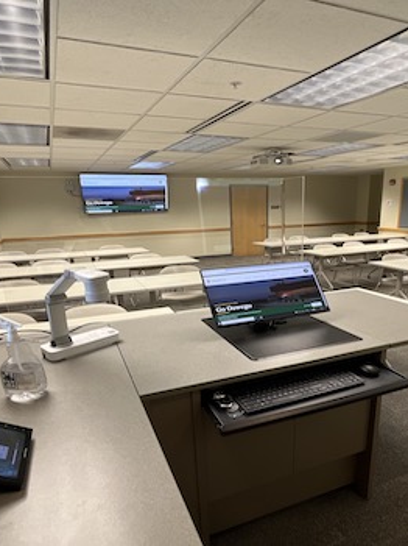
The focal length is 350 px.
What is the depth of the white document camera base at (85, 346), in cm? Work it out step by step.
Opposite edges: (41, 354), (119, 332)
Real span: about 33.8 cm
Span in pixels = sqrt((119 - 41)^2 + (354 - 332)^2) = 81 px
Depth = focal length * real span / span in pixels = 350 * 33.8 / 81 = 146.0 cm
